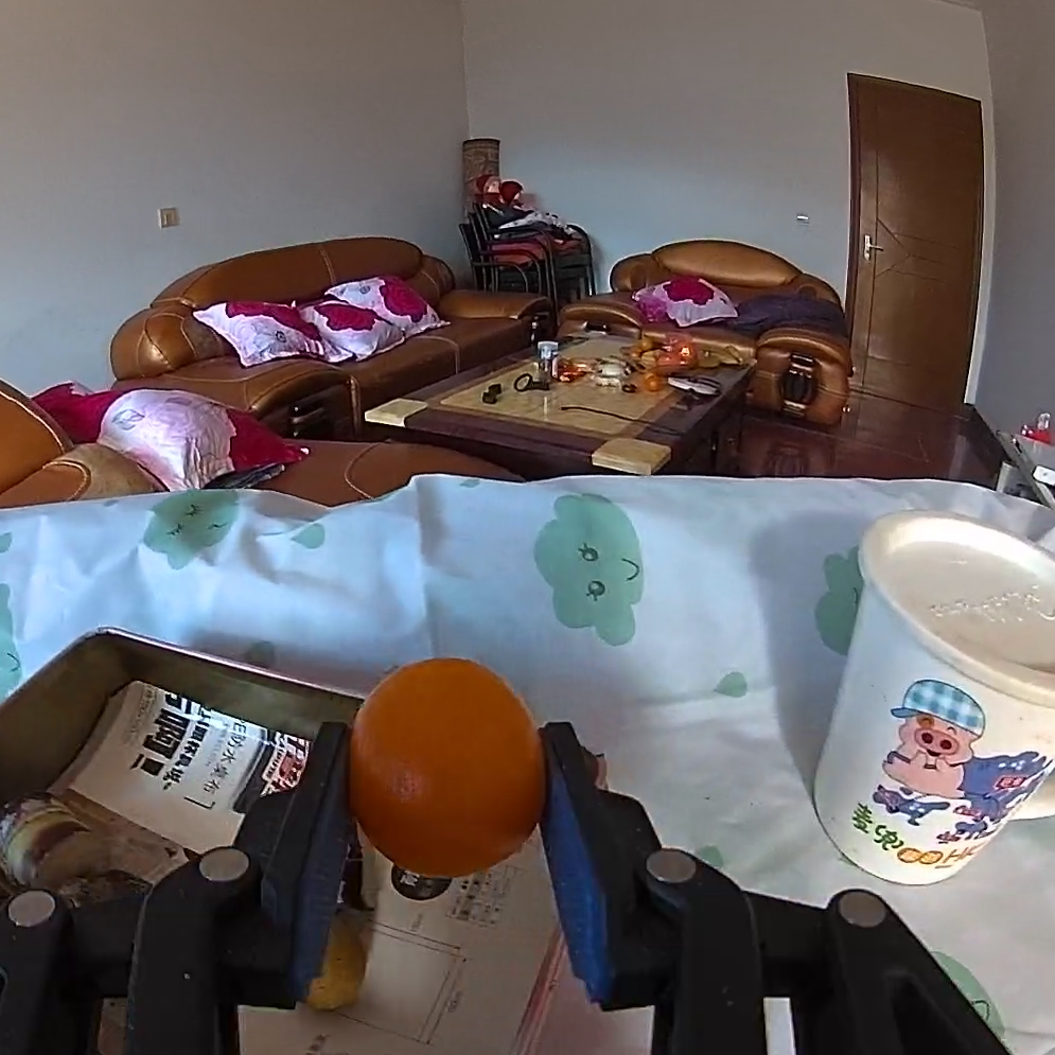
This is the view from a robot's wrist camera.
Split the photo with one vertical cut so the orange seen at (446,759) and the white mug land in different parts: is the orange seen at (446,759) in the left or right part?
left
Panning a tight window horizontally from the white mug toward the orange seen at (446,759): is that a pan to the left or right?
left
